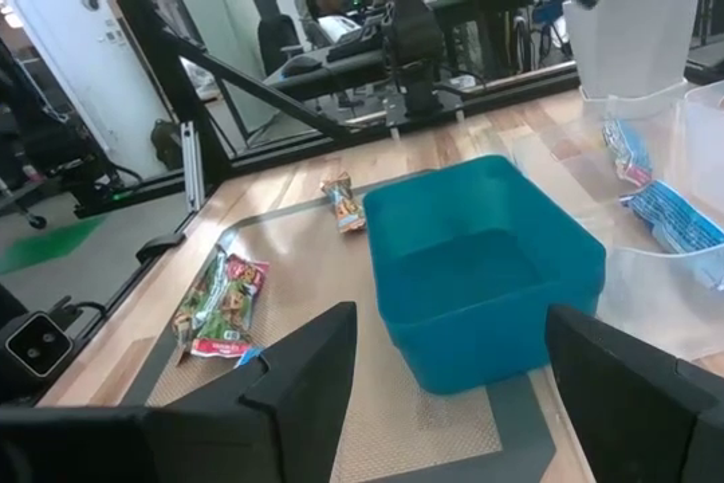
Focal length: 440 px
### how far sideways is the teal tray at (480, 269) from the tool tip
0.046 m right

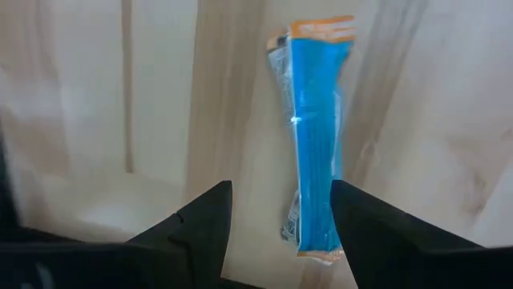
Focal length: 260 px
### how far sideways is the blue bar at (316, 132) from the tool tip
0.018 m right

